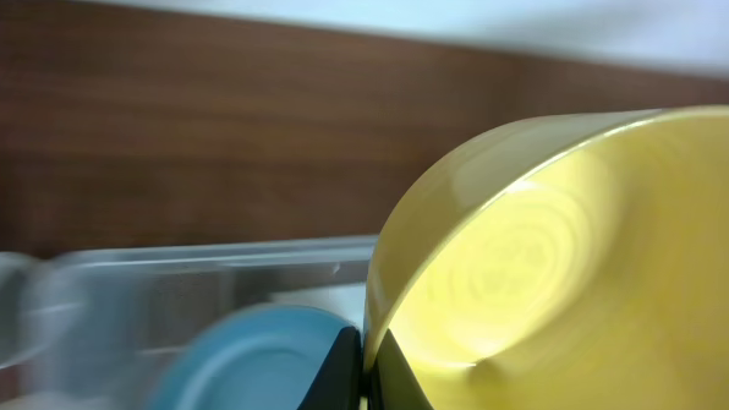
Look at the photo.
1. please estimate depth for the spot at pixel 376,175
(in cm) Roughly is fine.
Approximately 42 cm
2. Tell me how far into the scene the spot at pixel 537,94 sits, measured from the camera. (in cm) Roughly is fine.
Approximately 49 cm
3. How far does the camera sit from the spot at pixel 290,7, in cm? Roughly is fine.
Approximately 41 cm
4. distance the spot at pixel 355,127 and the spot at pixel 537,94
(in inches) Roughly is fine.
Approximately 9 in
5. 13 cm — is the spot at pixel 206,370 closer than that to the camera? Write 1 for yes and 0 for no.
0
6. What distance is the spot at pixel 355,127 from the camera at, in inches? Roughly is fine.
Approximately 17 in
